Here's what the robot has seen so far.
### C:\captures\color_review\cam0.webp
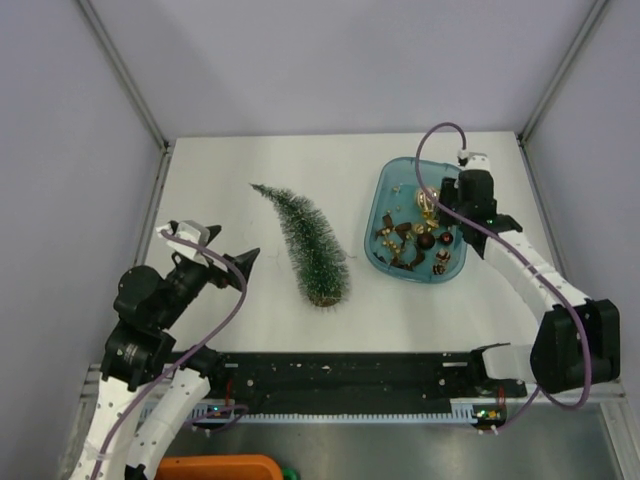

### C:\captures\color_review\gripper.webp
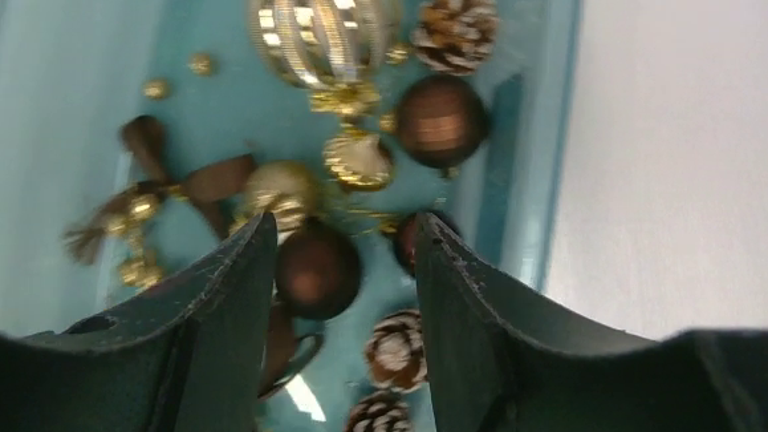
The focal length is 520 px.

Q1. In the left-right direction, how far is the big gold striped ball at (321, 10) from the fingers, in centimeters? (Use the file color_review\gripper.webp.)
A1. left 1.3

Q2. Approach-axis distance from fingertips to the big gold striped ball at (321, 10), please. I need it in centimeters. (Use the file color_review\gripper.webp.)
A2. 12.7

